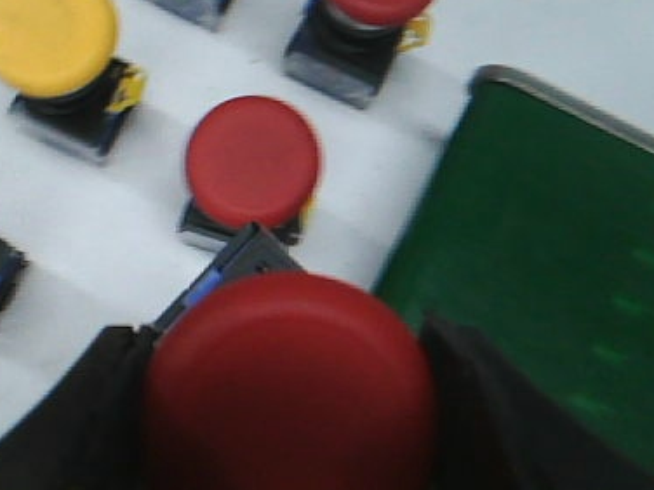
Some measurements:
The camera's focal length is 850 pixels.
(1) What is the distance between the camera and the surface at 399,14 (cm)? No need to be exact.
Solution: 24 cm.
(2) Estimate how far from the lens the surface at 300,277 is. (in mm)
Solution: 113 mm.
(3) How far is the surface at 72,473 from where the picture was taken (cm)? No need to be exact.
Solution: 8 cm.
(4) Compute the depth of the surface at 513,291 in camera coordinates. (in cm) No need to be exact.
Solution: 24 cm.
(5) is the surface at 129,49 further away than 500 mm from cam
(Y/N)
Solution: N.
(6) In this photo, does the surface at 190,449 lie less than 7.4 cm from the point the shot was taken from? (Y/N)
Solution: N.
